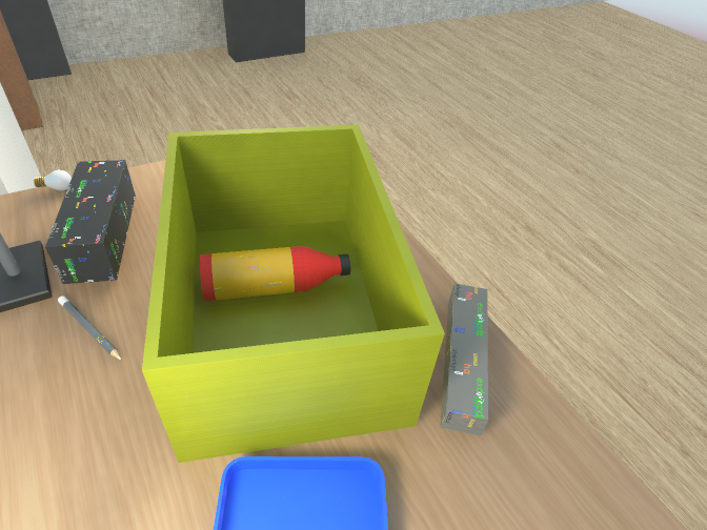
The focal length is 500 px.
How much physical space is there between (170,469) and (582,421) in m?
0.465

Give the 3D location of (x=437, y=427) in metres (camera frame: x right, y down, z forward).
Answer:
(0.095, 0.185, 0.574)

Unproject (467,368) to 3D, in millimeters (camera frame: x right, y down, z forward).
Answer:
(133, 121, 589)

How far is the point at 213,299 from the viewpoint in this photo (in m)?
0.659

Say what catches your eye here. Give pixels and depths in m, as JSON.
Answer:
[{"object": "bulb", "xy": [54, 180], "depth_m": 0.811}, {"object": "pencil", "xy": [88, 327], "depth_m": 0.628}, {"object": "box", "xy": [93, 223], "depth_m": 0.677}]

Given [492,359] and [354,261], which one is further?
[354,261]

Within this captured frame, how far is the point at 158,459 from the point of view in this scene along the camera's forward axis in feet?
1.724

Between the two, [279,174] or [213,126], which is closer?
[279,174]

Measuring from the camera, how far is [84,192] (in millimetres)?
723

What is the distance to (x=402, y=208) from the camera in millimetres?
2283

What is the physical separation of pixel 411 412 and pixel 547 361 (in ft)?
4.361

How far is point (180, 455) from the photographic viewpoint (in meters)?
0.514

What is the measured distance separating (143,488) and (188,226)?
13.37 inches

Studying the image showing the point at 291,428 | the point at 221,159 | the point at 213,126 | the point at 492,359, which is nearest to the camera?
the point at 291,428

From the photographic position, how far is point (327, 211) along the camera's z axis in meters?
0.804

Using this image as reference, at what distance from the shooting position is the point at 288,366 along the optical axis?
1.451ft

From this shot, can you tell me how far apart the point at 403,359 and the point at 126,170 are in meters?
0.572

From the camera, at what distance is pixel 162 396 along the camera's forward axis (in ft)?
1.433
